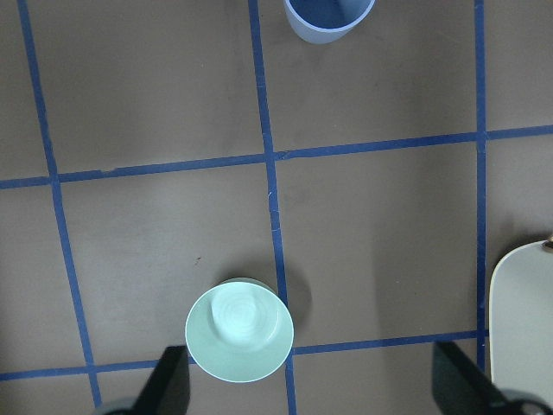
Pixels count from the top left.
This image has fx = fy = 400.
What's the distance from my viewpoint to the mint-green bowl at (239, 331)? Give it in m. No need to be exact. Somewhere near 0.48 metres.
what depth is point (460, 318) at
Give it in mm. 482 millimetres or so.
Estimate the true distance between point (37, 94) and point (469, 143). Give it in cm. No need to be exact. It comes to 47 centimetres.
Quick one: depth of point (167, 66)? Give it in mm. The depth is 428 millimetres.
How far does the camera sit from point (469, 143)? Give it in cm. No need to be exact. It's about 44 centimetres away.
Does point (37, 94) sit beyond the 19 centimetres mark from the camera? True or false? true
